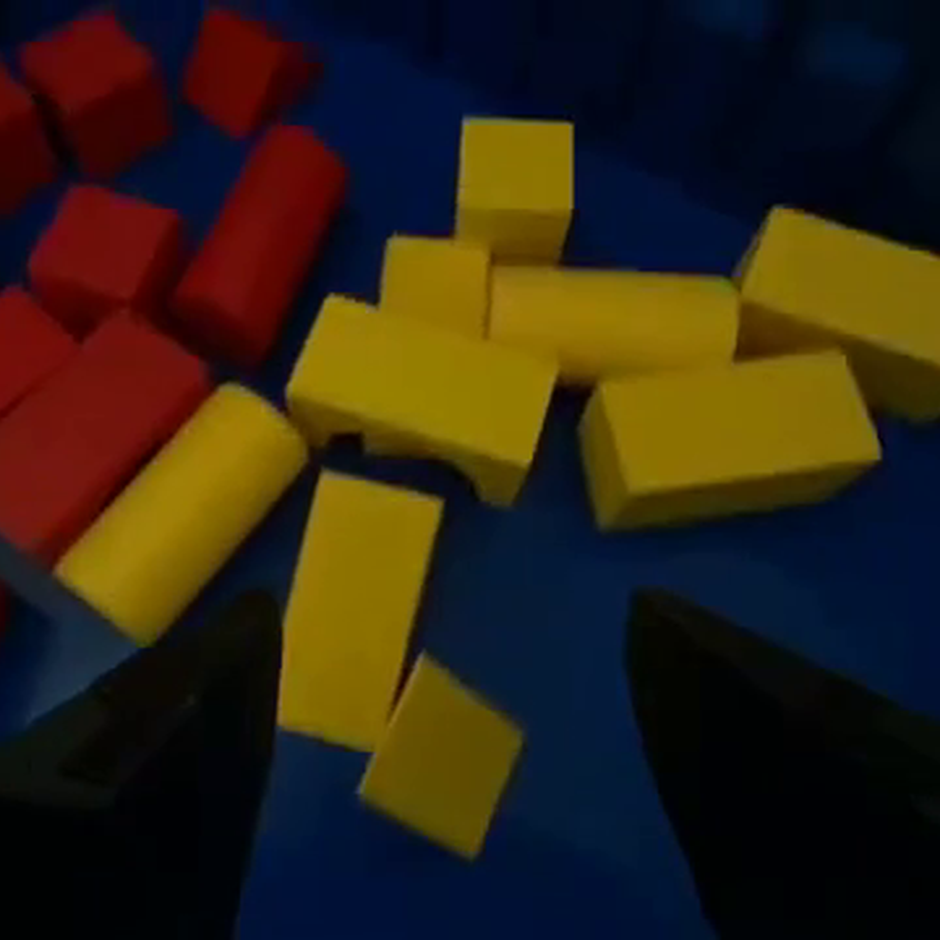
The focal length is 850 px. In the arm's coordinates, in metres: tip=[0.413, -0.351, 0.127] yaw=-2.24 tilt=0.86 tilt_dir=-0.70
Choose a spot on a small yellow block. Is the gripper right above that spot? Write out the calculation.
Small yellow block: at (437, 771)
Where the gripper would land: (406, 747)
Error right in the image ≈ 0.007 m
Error up in the image ≈ -0.004 m
Image right, in the arm's axes = (cos(yaw), sin(yaw)) = (cos(-2.24), sin(-2.24)) = (-0.620, -0.784)
Image up, in the arm's axes = (-sin(yaw), cos(yaw)) = (0.784, -0.620)
Move = error right × image right + error up × image up = 0.007 × (-0.620, -0.784) + (-0.004) × (0.784, -0.620) = (-0.007, -0.003) m
Target = tip + move = (0.413, -0.351) + (-0.007, -0.003) = (0.406, -0.354) m
Length of the move = √((-0.007)² + (-0.003)²) = 0.008 m
Lined up (within 0.02 m)? 0.008 < 0.02, so yes
